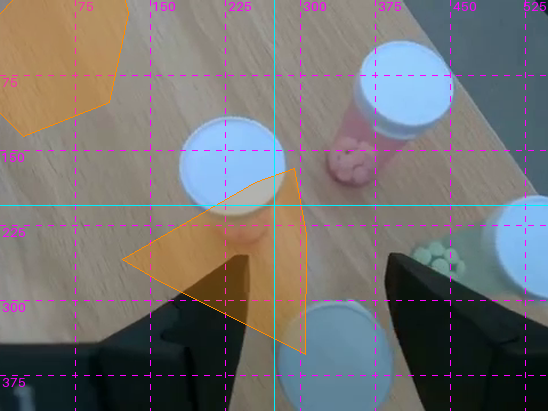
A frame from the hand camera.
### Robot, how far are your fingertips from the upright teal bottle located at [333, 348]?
1.2 in

